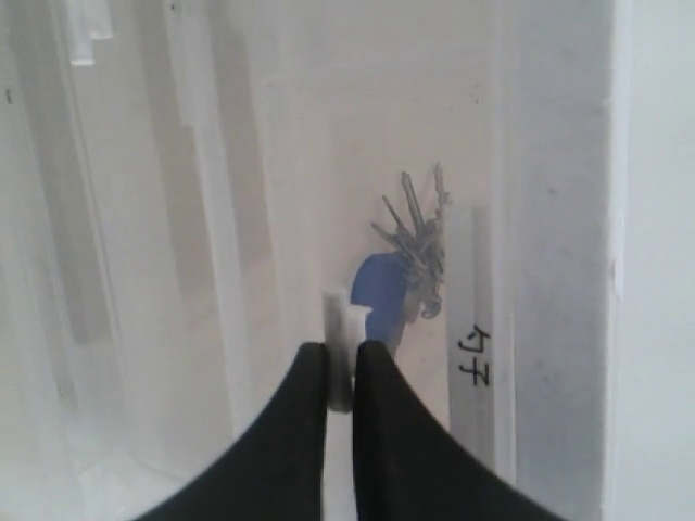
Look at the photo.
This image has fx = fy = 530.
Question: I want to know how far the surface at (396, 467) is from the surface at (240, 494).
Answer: Roughly 2.1cm in a straight line.

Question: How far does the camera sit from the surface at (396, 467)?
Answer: About 7.2cm from the camera.

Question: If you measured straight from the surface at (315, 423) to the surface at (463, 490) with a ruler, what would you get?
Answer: Somewhere around 2.7cm.

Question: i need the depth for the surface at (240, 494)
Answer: It's about 6.3cm away.

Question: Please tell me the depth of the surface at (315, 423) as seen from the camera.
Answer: That's 8.5cm.

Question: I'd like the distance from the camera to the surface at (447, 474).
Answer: Estimated at 7.0cm.

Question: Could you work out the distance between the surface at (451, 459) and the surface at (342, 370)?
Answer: Roughly 3.8cm in a straight line.

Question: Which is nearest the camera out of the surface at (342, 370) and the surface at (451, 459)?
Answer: Going with the surface at (451, 459).

